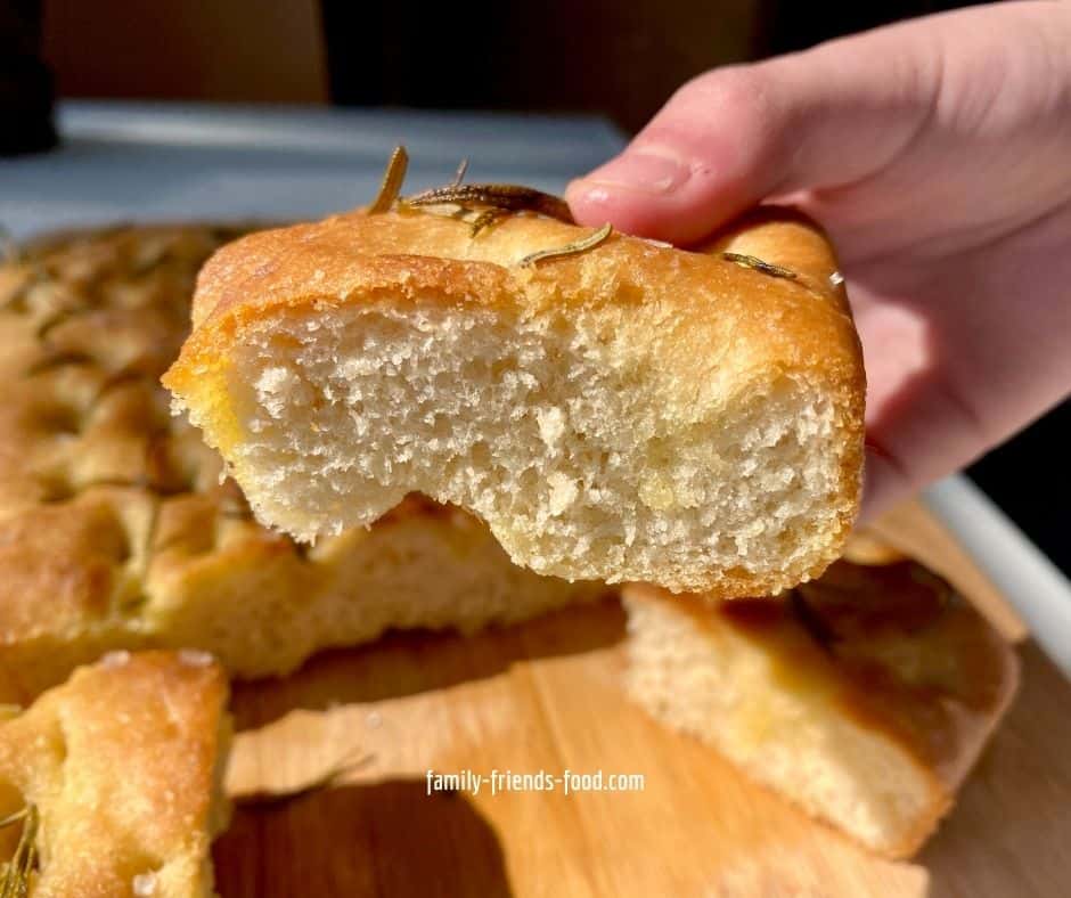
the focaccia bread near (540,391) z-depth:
18.4 centimetres.
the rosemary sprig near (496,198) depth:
20.5 centimetres.
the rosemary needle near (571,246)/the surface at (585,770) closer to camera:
The rosemary needle near (571,246).
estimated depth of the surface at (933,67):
23.2 centimetres.
